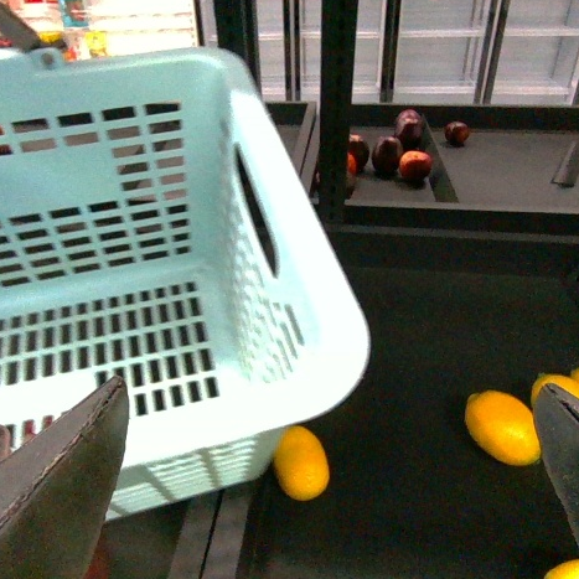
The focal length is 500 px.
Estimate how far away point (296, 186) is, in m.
0.269
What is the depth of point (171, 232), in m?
0.428
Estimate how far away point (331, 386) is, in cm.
19.6
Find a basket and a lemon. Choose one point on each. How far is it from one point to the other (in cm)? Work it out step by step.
Basket: pixel (76, 249), depth: about 41.0 cm
Lemon: pixel (497, 418), depth: about 54.0 cm
Gap across the image: about 44.2 cm
Depth gap = 54.0 - 41.0 = 13.0 cm
Distance = sqrt(gap across the image^2 + depth gap^2) = sqrt(44.2^2 + 13.0^2) = 46.1 cm
